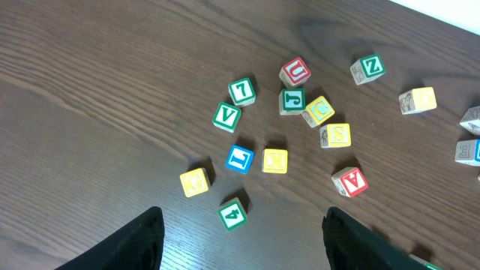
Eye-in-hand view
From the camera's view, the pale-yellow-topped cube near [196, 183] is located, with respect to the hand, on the left.
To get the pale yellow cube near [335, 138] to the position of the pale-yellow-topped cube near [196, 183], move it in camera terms 7 in to the left, 2 in down and 0 in back.
